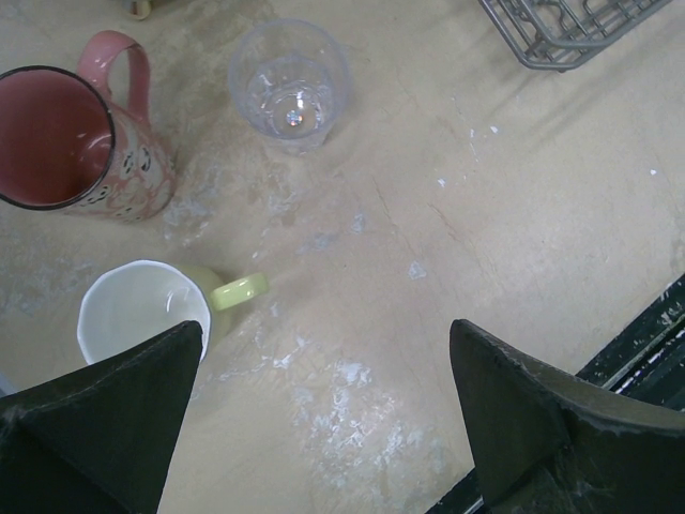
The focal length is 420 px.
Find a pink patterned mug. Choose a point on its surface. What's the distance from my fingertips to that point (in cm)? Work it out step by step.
Where the fingertips would meet: pixel (324, 330), depth ≈ 14.8 cm
Pink patterned mug: pixel (79, 154), depth ≈ 34.7 cm
Ahead = object depth - fingertip depth = 34.7 - 14.8 = 19.9 cm
Right of the fingertips ≈ -21.8 cm
Down from the fingertips ≈ -11.4 cm
Distance = sqrt(ahead^2 + right^2 + down^2) = sqrt(19.9^2 + (-21.8)^2 + (-11.4)^2) = 31.6 cm
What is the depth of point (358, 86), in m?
0.381
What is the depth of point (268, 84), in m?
0.374
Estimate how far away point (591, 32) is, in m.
0.390
